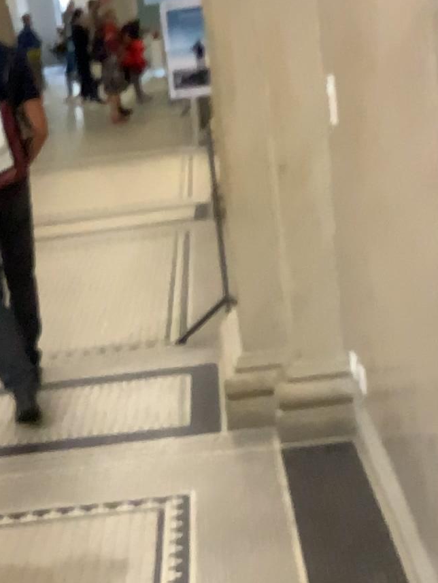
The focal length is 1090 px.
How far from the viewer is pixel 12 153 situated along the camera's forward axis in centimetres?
435

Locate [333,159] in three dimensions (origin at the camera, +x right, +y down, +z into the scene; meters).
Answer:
(0.37, -0.43, 3.63)

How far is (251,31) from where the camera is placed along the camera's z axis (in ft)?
12.2

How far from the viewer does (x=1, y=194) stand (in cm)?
443

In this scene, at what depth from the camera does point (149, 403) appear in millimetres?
4376

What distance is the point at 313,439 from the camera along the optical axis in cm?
386

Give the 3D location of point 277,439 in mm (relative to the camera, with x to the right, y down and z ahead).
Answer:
(209, 529, 3901)

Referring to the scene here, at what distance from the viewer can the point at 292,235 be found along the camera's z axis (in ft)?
12.7

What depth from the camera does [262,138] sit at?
3833mm

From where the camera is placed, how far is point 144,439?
13.2 ft

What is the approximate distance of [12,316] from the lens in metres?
4.49

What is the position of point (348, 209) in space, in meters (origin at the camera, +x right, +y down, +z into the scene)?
(0.39, -0.24, 3.38)
